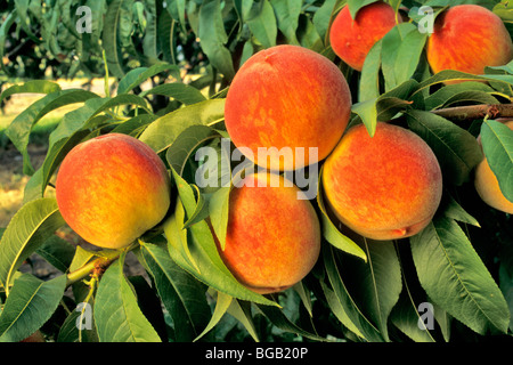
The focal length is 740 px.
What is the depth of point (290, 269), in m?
0.441
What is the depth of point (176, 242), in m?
0.445
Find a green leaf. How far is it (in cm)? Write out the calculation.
Location: (203, 251)
Edge pixels: (171, 169), (266, 305)
Span in the image = √((266 − 171)² + (305 − 169)²) = 166 px
True span ≈ 9.6 cm
Distance = focal length × true span ÷ span in the image = 740 × 9.6 ÷ 166 = 42.8 cm
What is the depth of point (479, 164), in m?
0.480
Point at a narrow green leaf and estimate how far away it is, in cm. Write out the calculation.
Location: (377, 282)
Edge pixels: (374, 241), (387, 340)
Span in the image = √((387 − 374)² + (340 − 241)²) = 100 px
True span ≈ 6.4 cm
Distance = focal length × true span ÷ span in the image = 740 × 6.4 ÷ 100 = 47.4 cm
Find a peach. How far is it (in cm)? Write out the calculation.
Location: (287, 107)
Edge pixels: (236, 146), (336, 67)
Span in the image = √((336 − 236)² + (146 − 67)²) = 127 px
True span ≈ 7.5 cm
Distance = focal length × true span ÷ span in the image = 740 × 7.5 ÷ 127 = 43.7 cm
